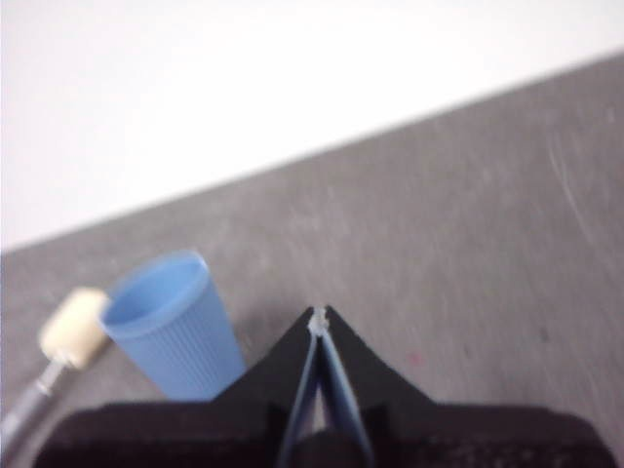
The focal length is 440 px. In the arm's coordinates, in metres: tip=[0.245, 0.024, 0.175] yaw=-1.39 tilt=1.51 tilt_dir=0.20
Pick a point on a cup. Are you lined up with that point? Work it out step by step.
Cup: pixel (176, 327)
Spot straight below the gripper: below the picture
Offset right in the picture: about -0.117 m
Offset up in the picture: about 0.126 m
Picture right, in the arm's axes = (cos(yaw), sin(yaw)) = (cos(-1.39), sin(-1.39)) = (0.180, -0.984)
Picture up, in the arm's axes = (-sin(yaw), cos(yaw)) = (0.984, 0.180)
Move = offset right * picture right + offset up * picture up = -0.117 * (0.180, -0.984) + 0.126 * (0.984, 0.180) = (0.103, 0.138) m
Target = tip + move = (0.245, 0.024) + (0.103, 0.138) = (0.348, 0.162) m
Length of the move = sqrt(0.103^2 + 0.138^2) = 0.172 m
Lined up (within 0.02 m)? 0.172 >= 0.02, so no
